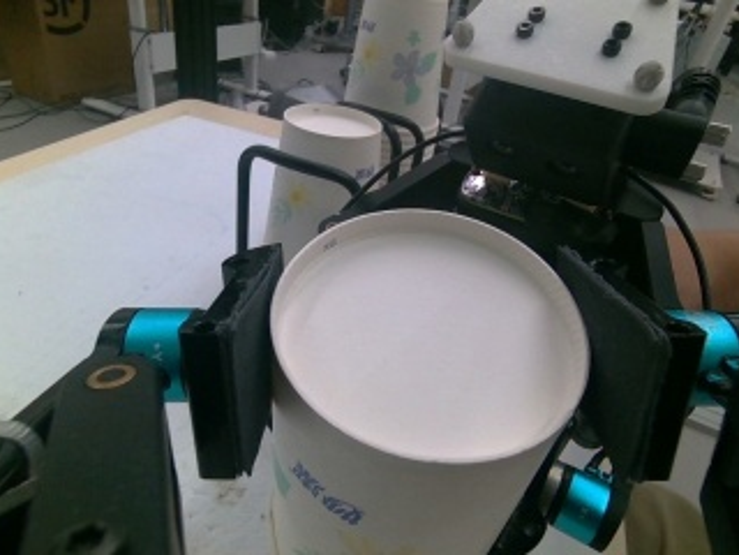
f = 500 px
Which is closer to the camera if you compare point (566, 500) and point (165, 463)?
Answer:
point (165, 463)
what is distance of point (112, 364) to the camera
In inches, please.
Answer:
~2.7 in
What's the camera's distance to point (229, 68), in inches?
Answer:
~106.5 in
please estimate depth for point (243, 419)
In inches, please.
Answer:
~3.1 in
farther from camera: point (114, 359) than point (666, 505)? (yes/no)
Answer:
no
What's the distance between point (165, 463) and point (229, 68), in inches?
Answer:
~117.4 in
Please give distance of point (566, 500) from point (243, 419). In inches, please.
Answer:
~3.2 in
dist point (666, 505) to point (112, 364), in inches?
Answer:
~15.7 in
